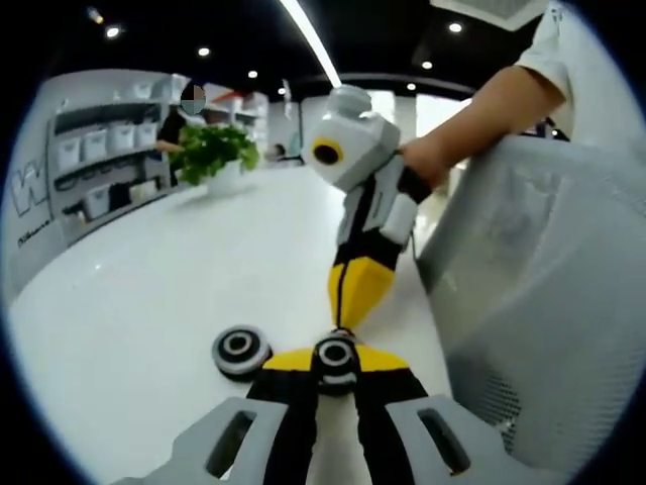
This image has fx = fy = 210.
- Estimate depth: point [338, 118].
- roughly 150 mm
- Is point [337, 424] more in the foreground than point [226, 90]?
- yes
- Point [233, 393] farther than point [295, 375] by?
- roughly 32 mm
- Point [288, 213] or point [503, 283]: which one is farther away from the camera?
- point [288, 213]
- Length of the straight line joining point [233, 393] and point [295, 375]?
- roughly 73 mm
